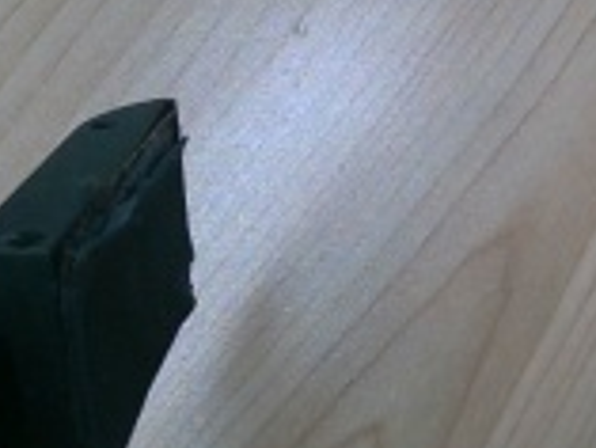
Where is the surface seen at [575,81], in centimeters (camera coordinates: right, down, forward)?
(5.3, -2.7, 15.0)

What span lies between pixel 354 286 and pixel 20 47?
76 millimetres

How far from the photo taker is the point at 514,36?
15.3 centimetres

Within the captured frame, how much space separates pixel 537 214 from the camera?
0.472ft

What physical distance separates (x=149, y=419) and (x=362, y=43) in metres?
0.076

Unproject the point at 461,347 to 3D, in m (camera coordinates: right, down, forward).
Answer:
(0.028, 0.021, 0.139)

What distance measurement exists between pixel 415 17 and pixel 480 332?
6.1 cm

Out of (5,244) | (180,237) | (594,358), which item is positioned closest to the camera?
(5,244)

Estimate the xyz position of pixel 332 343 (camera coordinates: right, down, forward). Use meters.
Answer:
(0.006, 0.020, 0.140)

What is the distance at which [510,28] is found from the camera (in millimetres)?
154

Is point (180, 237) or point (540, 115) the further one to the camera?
point (540, 115)

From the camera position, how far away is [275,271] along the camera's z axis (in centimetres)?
14.4

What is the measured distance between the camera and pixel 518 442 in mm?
134

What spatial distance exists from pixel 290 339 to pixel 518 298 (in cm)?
4.0

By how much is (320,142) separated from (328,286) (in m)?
0.026

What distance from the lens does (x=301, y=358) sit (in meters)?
0.140

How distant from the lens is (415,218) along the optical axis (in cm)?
14.5

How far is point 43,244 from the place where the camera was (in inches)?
2.96

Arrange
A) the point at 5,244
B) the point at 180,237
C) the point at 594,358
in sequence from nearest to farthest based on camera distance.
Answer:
the point at 5,244 < the point at 180,237 < the point at 594,358

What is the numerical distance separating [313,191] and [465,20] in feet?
0.147

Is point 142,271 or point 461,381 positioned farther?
point 461,381

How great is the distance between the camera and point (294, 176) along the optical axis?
14.8 cm

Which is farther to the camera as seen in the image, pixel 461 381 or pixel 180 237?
pixel 461 381
